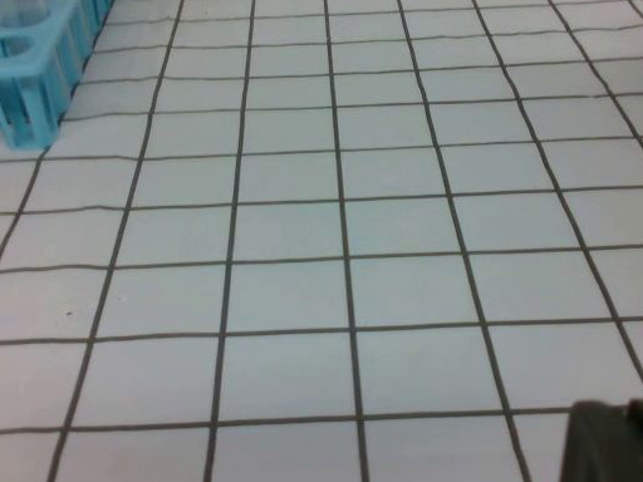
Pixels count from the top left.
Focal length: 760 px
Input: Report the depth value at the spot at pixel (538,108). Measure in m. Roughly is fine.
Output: About 0.38 m from the camera.
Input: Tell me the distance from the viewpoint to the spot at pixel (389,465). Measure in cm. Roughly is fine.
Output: Estimated at 23 cm.
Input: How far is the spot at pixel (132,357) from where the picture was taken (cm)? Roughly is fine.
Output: Looks like 26 cm.
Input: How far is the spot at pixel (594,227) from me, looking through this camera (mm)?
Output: Looks like 312 mm.
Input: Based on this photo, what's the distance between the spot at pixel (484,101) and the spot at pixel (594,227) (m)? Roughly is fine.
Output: About 0.10 m.
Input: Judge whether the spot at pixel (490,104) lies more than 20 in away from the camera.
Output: No
